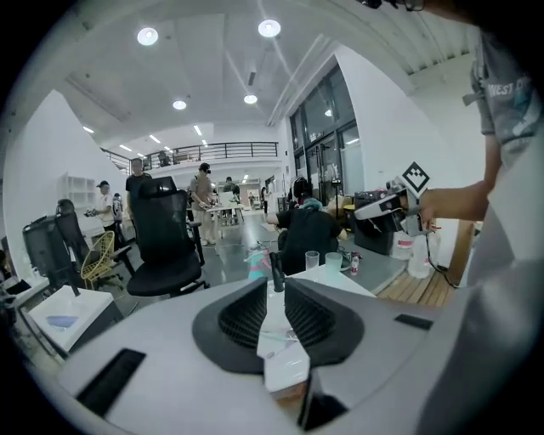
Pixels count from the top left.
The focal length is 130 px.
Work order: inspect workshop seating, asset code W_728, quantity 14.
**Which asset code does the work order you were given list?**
The work order lists asset code W_728.

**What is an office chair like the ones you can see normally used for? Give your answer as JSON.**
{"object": "office chair", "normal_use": "sitting at a desk or table"}

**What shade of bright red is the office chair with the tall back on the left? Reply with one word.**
Black

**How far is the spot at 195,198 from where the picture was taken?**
219 centimetres.

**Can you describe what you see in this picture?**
A wide, bright indoor workspace with office chairs, tables, several people and a railed upper level, seen past the dark ridged fingers of my gripper.

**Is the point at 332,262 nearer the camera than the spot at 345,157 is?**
Yep.

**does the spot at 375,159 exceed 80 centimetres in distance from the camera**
Yep.

